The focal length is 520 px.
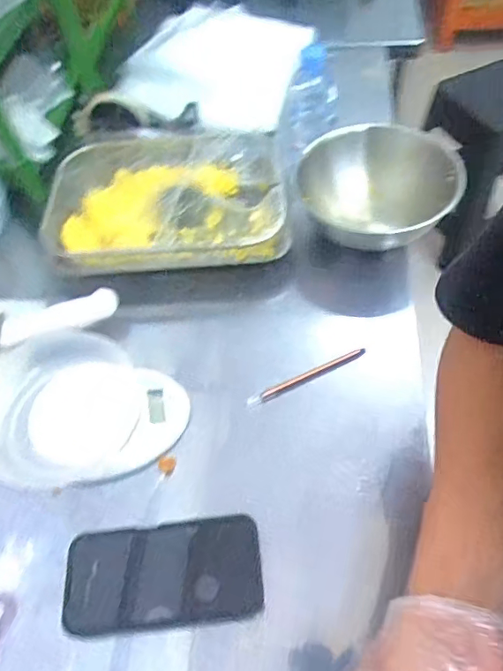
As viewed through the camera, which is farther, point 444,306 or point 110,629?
point 110,629

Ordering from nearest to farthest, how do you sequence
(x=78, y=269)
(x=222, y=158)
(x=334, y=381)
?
(x=334, y=381) < (x=78, y=269) < (x=222, y=158)

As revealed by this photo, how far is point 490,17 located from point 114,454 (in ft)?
8.68

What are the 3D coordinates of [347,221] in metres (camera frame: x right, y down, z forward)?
(0.125, -0.149, 0.676)

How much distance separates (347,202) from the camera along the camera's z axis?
66.6 cm

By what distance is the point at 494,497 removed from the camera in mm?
326

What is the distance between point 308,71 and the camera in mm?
650

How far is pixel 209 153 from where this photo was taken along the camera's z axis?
0.72 metres

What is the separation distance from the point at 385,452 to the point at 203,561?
0.20 m

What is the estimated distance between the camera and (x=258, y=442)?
0.51 m

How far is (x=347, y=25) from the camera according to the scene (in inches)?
46.79

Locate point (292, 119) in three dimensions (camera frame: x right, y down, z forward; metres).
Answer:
(0.055, -0.291, 0.701)

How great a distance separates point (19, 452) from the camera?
0.50 metres

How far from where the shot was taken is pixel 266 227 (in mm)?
608

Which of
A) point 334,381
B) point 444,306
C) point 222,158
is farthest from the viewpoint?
point 222,158

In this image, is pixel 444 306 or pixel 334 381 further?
pixel 334 381

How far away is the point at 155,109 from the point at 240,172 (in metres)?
0.34

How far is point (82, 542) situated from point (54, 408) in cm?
13.3

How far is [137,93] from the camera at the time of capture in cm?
90.8

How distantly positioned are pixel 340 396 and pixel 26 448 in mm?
315

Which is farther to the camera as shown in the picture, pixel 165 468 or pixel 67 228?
pixel 67 228

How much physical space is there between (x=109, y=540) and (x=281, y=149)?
0.54 meters

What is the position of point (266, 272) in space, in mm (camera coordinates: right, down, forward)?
(19, -82, 674)
